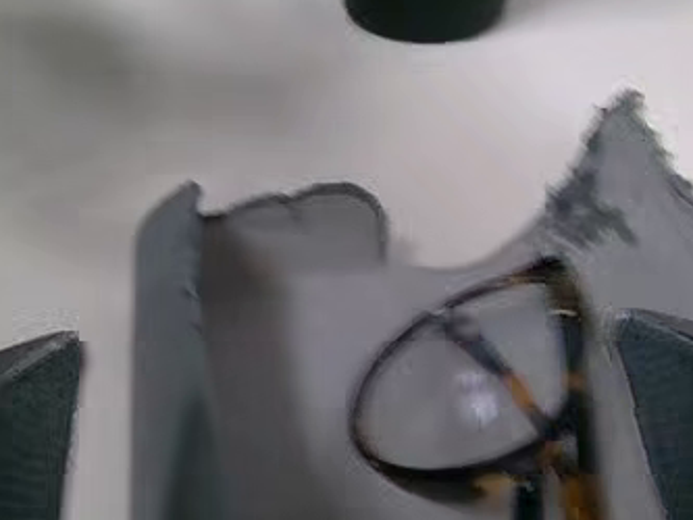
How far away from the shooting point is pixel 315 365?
179 mm

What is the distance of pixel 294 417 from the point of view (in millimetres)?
169

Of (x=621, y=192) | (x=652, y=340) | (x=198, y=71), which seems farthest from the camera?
(x=198, y=71)

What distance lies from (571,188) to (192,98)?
12.7 centimetres

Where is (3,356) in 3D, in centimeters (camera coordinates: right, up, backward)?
(-3.6, -1.0, -8.3)

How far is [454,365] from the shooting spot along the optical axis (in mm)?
181

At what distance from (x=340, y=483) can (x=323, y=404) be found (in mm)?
19

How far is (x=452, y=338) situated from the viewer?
0.613 feet

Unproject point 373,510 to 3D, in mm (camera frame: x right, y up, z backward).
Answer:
(5, -48, -155)

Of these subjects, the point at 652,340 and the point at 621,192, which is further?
the point at 621,192

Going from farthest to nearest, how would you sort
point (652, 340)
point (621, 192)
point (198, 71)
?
1. point (198, 71)
2. point (621, 192)
3. point (652, 340)

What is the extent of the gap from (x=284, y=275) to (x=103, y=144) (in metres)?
0.08

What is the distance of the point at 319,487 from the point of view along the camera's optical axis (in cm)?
15.7

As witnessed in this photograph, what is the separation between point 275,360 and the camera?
0.588ft

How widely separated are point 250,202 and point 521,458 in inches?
3.35

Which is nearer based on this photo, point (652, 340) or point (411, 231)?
point (652, 340)

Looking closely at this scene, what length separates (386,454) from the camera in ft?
0.54

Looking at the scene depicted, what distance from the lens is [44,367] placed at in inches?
3.30

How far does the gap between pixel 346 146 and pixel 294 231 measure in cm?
5.4

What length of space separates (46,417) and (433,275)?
130 mm

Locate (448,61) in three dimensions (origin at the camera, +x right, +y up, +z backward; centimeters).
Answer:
(3.4, 6.8, -28.9)

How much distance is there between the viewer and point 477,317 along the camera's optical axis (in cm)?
19.2
